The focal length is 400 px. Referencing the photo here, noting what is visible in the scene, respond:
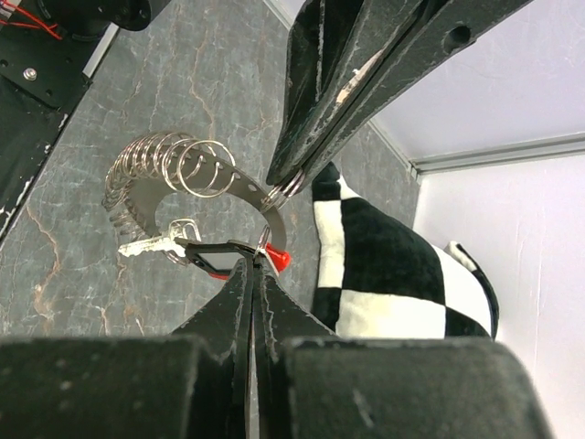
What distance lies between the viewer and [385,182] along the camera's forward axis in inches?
32.38

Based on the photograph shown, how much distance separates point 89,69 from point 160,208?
15.9cm

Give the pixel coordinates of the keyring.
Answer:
(167,166)

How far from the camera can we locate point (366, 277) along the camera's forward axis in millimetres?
588

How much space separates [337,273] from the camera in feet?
2.030

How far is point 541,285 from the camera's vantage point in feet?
2.419

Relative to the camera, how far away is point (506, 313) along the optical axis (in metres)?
0.752

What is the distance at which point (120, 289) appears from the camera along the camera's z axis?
1.299 ft

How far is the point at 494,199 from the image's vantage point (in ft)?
2.808

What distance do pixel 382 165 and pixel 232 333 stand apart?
77.4 centimetres

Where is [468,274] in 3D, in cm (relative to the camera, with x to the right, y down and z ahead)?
(28.7, 9.1, 67.6)

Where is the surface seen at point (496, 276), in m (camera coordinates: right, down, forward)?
(0.388, 0.109, 0.788)

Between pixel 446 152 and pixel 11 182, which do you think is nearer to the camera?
pixel 11 182

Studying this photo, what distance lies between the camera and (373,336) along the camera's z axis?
55.6 centimetres

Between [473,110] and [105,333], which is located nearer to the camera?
[105,333]

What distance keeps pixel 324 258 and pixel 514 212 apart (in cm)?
43.5
